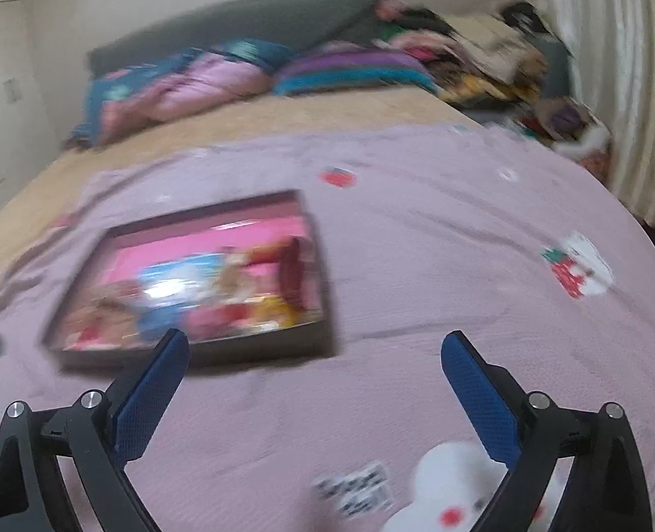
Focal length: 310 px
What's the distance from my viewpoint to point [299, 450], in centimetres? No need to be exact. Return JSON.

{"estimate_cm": 19}

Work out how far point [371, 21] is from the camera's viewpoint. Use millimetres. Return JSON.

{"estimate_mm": 1535}

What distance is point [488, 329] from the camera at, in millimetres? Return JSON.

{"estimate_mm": 239}

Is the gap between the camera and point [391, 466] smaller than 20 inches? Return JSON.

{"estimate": true}

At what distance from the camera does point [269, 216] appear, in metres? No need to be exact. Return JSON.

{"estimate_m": 0.41}

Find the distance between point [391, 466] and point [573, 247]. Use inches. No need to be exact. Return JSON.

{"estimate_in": 12}

